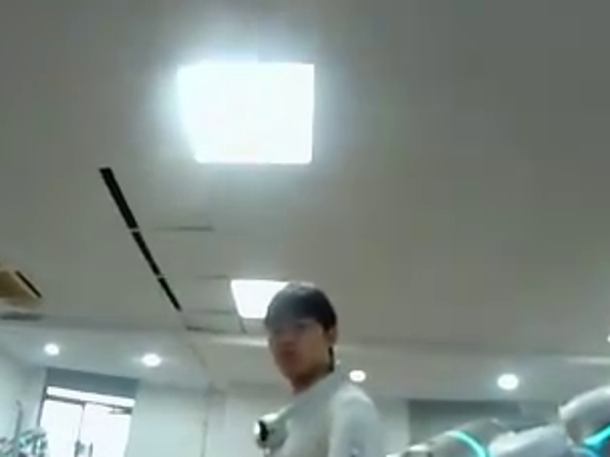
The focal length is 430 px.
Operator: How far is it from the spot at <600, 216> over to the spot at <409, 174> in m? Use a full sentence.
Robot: The direct distance between the spot at <600, 216> and the spot at <409, 174> works out to 1.3 m.
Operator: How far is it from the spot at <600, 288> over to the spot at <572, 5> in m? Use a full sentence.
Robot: The direct distance between the spot at <600, 288> and the spot at <572, 5> works out to 2.4 m.
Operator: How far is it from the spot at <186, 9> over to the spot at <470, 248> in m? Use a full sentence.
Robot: The direct distance between the spot at <186, 9> and the spot at <470, 248> works out to 2.1 m.
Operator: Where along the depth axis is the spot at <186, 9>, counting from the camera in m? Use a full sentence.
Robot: The camera's distance to the spot at <186, 9> comes out to 1.5 m.
